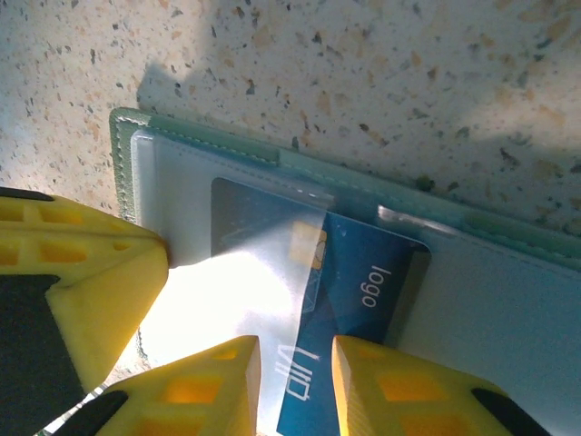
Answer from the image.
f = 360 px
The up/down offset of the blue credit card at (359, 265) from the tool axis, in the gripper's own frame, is 2.7 centimetres up.
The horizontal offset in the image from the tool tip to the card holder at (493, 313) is 4.0 centimetres right.
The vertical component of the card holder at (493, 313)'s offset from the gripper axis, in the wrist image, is 2.3 centimetres up.
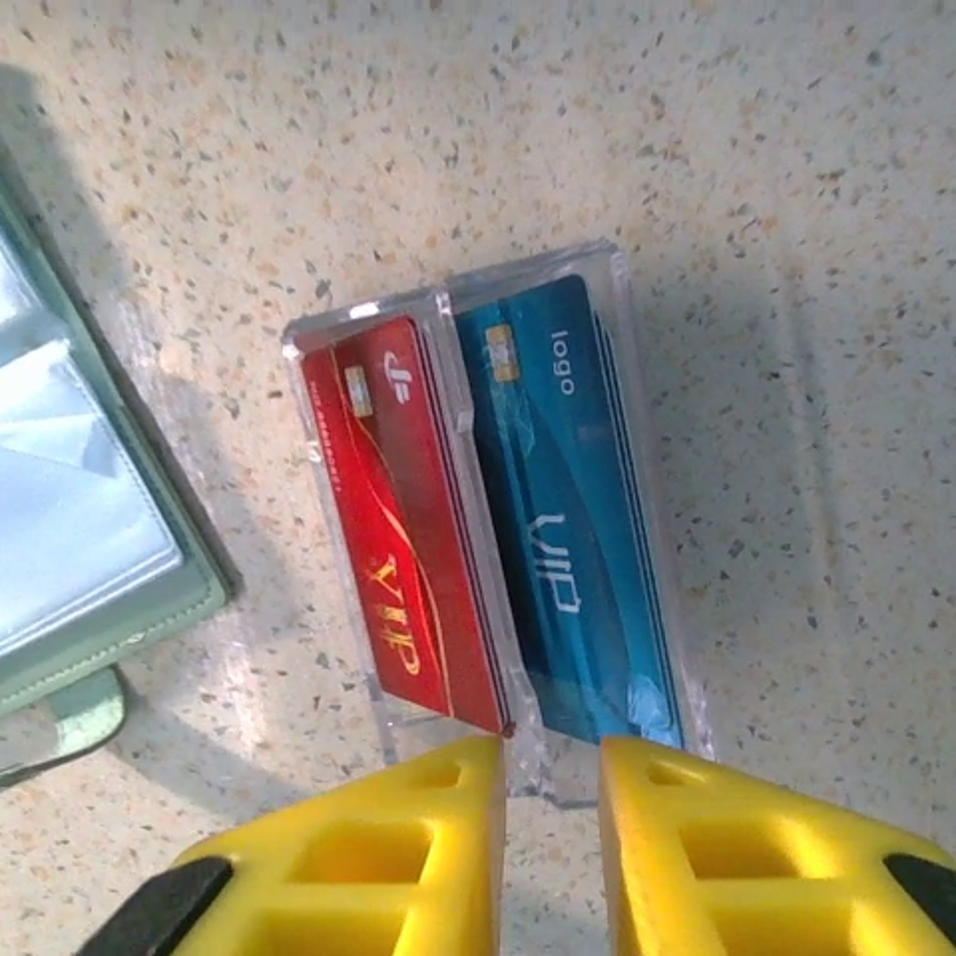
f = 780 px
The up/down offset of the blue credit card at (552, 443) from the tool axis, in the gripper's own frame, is 1.4 centimetres up.
